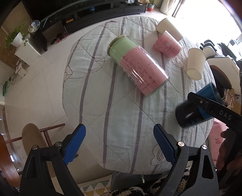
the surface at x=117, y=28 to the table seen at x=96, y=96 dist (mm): 239
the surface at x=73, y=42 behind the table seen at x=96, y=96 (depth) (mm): 867
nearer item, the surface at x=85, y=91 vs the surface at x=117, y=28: surface at x=85, y=91
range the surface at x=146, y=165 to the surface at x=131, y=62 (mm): 236
